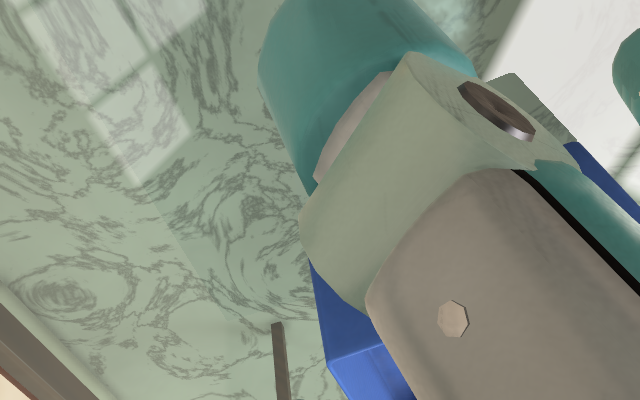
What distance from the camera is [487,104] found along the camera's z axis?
3.9 cm

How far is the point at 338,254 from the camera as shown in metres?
0.041

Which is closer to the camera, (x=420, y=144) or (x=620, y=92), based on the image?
(x=420, y=144)

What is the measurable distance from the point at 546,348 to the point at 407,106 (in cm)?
1.7

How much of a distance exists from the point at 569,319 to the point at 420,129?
0.015 metres

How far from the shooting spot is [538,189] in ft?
0.107

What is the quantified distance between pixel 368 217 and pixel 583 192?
1.4 cm

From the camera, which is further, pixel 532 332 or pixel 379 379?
pixel 379 379

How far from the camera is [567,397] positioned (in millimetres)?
27

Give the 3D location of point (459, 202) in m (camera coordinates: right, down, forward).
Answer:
(0.008, 0.000, 0.033)

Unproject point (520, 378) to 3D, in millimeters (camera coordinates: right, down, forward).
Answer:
(11, 9, 29)

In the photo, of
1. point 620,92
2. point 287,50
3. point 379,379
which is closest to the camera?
point 287,50

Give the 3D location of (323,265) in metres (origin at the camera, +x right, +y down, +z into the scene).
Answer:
(0.000, 0.005, 0.042)

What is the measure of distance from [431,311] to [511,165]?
10mm

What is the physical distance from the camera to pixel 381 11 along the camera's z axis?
4.8 cm

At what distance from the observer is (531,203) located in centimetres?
3.2

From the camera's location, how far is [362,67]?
42 mm

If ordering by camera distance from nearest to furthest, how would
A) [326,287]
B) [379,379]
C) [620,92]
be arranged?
[620,92] → [326,287] → [379,379]

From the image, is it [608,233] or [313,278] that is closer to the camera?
[608,233]

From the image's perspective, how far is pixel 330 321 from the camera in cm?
44.8

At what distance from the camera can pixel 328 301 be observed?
0.464m
